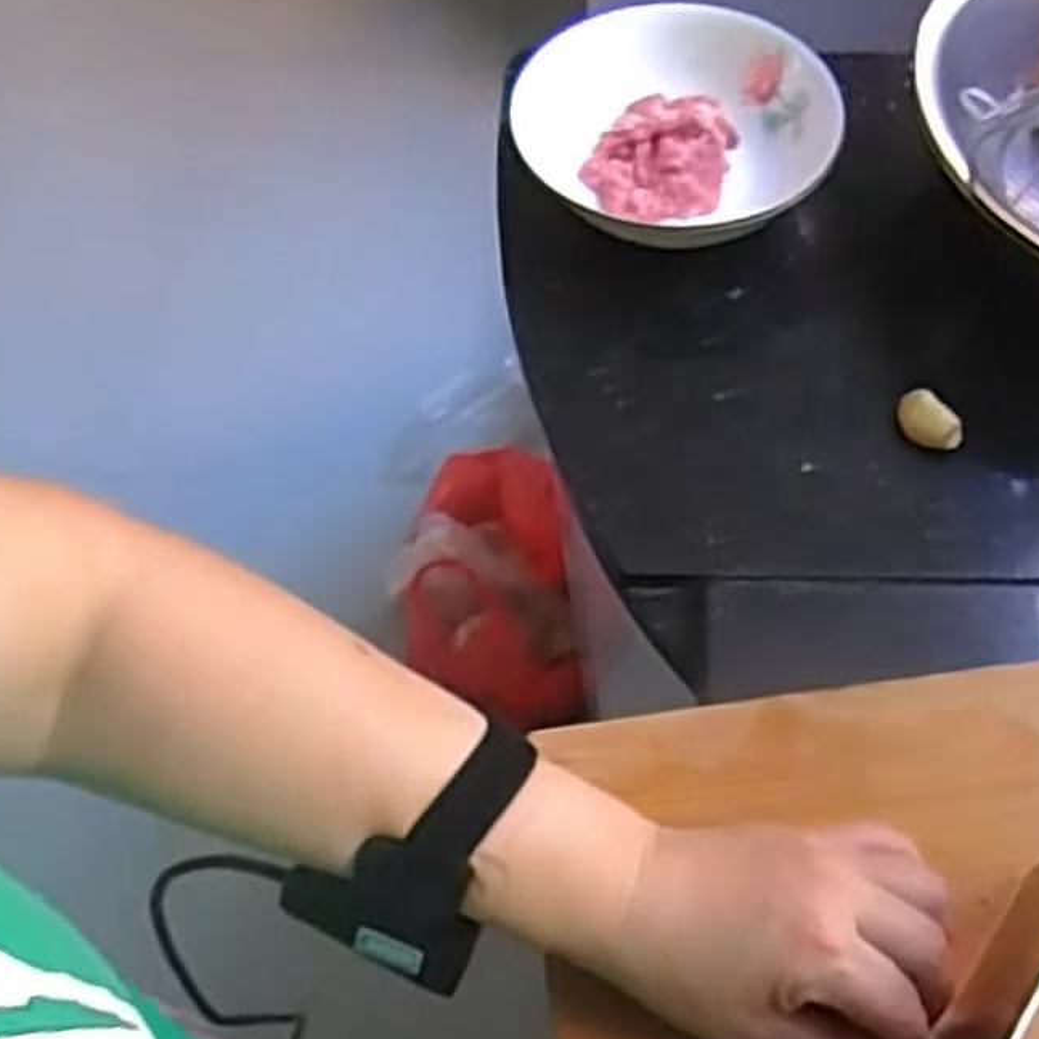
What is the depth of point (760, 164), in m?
0.63
